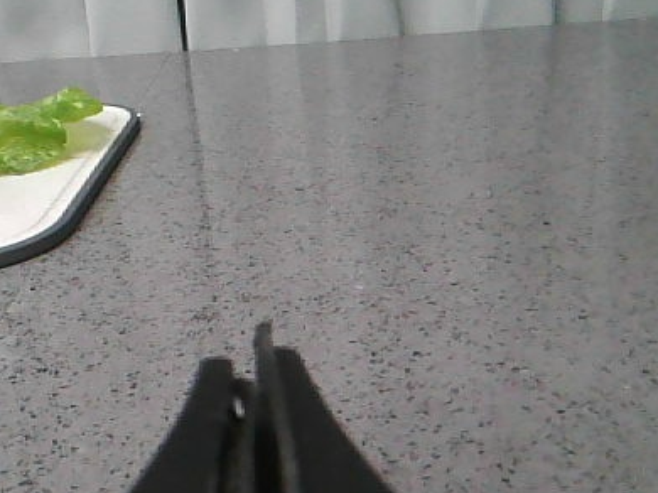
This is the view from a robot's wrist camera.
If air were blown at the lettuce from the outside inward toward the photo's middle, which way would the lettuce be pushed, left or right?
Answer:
right
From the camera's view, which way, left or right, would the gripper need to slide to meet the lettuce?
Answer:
left
